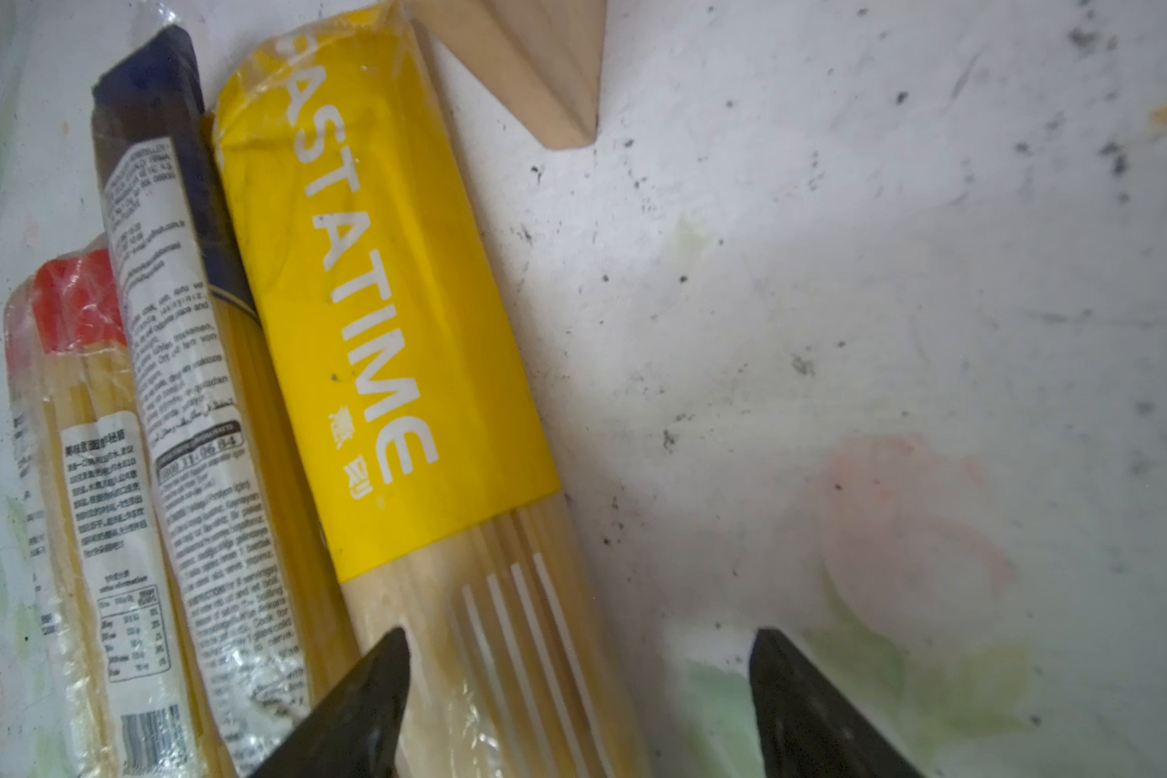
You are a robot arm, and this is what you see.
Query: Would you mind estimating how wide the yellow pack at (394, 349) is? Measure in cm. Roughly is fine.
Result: roughly 7 cm
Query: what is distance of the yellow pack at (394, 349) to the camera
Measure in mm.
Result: Looks like 109 mm.
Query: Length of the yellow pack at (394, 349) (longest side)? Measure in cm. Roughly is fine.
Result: Maybe 14 cm.
